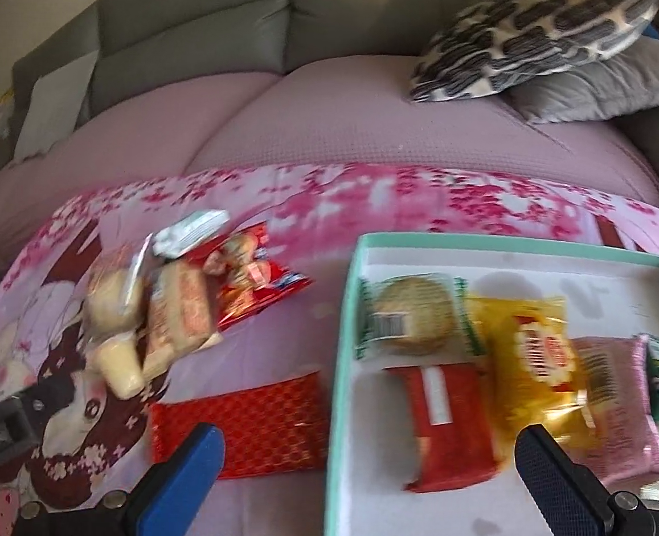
Q1. Depth check: which is nearer the camera, the point at (348, 104) or the point at (377, 491)?
A1. the point at (377, 491)

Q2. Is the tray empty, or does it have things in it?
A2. It has things in it

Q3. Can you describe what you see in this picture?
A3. Packaged snacks lie on a pink floral cloth and in a white tray with a mint-green rim, with a pink and grey sofa behind them.

Q4. Is the tray at (337, 433) farther from the camera than the point at (87, 417), or is it the other way around?
A4. the point at (87, 417)

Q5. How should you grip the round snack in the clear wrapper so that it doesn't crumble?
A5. Gently, with light pressure

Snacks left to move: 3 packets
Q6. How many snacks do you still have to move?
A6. 3 packets

